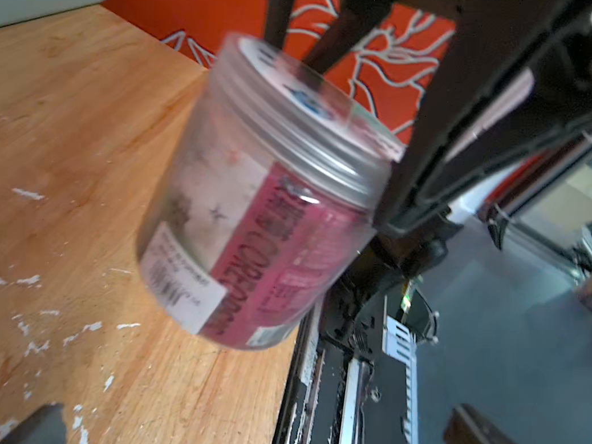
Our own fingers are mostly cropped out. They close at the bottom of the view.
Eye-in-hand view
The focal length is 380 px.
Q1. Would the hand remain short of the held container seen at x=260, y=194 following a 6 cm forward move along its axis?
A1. no

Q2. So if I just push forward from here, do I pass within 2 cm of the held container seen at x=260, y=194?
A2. no

